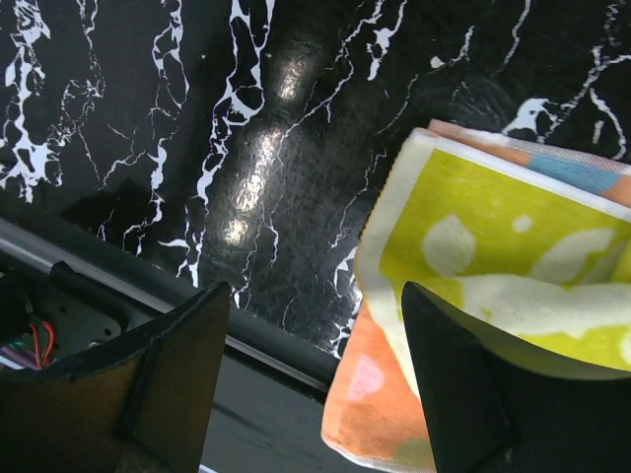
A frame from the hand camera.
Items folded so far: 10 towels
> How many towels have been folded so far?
10 towels
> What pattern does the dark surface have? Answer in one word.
Marble
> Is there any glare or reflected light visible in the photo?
Yes, bright reflected spots
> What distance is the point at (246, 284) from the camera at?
approx. 0.269 m
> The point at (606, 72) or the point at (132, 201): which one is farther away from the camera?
the point at (132, 201)
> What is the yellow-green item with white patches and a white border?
It is a cloth that looks like a small towel.
